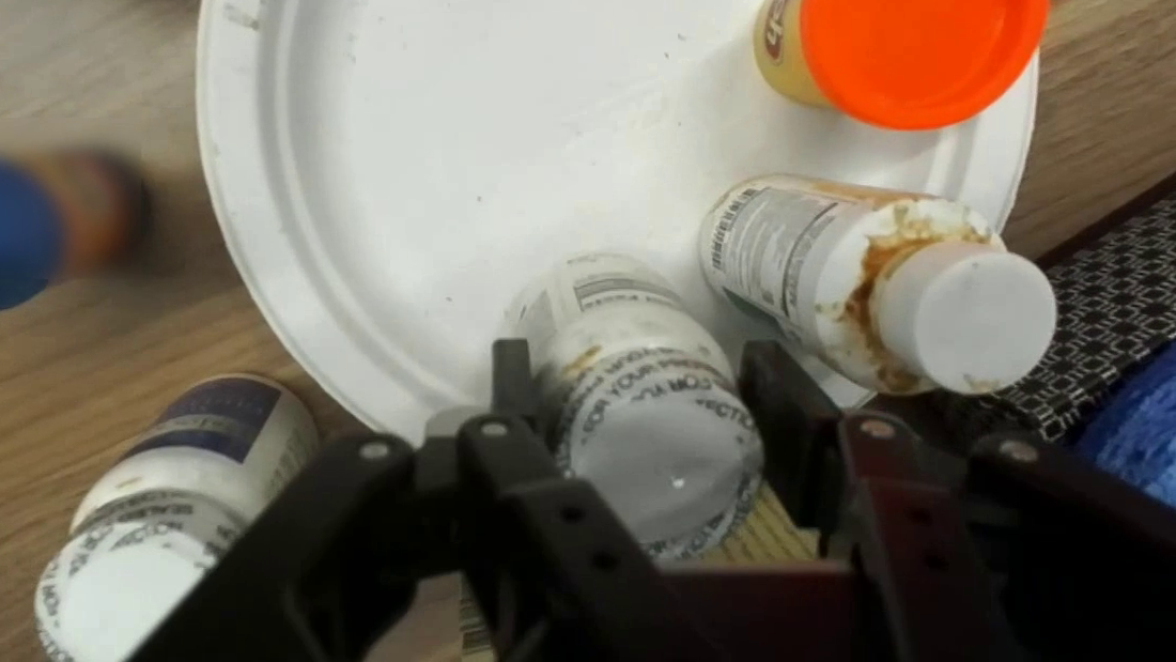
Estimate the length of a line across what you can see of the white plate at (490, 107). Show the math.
Physical size ≈ 21.5 cm
Edge pixels: (204, 165), (1022, 165)
Apparent size = 1022 − 204 = 818 px
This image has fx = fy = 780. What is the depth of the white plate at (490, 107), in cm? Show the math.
Depth = focal length × physical size ÷ apparent size = 780 × 21.5 ÷ 818 = 20.5 cm
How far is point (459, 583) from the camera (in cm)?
24.5
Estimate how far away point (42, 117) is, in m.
0.21
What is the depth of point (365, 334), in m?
0.21
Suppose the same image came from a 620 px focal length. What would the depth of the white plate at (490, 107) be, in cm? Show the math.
Depth = focal length × physical size ÷ apparent size = 620 × 21.5 ÷ 818 = 16.3 cm
